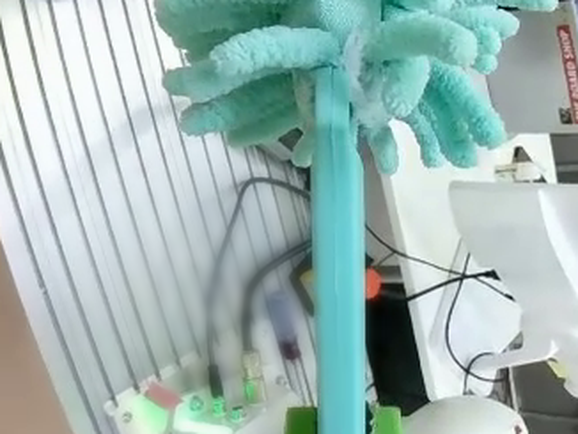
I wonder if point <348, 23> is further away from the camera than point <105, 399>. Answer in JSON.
{"estimate": false}

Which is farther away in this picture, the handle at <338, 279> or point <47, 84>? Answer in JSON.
{"estimate": "point <47, 84>"}

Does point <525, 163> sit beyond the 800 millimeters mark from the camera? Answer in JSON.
{"estimate": true}

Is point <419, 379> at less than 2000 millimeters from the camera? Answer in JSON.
{"estimate": true}

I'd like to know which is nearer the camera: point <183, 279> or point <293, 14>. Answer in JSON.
{"estimate": "point <293, 14>"}

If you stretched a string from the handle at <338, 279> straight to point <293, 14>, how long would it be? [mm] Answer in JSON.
{"estimate_mm": 50}

